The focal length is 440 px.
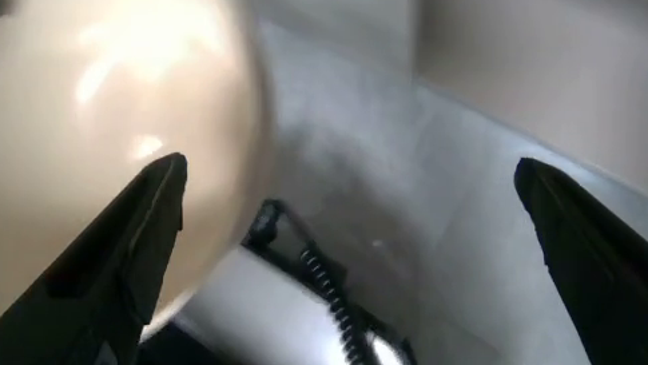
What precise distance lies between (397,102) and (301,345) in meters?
0.393

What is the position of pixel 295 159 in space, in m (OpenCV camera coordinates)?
(-0.044, -0.036, 0.685)

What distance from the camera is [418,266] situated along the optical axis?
2.059 feet

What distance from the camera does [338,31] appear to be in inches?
16.65

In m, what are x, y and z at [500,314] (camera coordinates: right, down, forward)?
(0.240, 0.180, 0.595)

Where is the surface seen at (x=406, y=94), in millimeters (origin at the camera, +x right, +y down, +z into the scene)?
(125, -133, 658)

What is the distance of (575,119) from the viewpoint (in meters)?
0.481

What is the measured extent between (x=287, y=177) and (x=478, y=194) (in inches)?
11.20

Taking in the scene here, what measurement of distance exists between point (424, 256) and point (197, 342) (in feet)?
1.101

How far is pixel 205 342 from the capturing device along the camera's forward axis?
1.421ft

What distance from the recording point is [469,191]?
2.037 ft

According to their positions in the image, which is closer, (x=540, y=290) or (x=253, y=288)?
(x=253, y=288)

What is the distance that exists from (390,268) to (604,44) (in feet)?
1.257

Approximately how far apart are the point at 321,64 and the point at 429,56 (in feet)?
0.700

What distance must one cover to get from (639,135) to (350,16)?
34.2 cm

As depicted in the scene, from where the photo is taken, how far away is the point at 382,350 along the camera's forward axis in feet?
1.276

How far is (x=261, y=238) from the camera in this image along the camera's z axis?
457 mm

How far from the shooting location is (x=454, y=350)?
23.79 inches

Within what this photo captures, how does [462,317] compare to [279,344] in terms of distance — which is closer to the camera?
[279,344]

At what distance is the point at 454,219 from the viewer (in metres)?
0.622

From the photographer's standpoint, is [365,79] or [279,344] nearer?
[279,344]
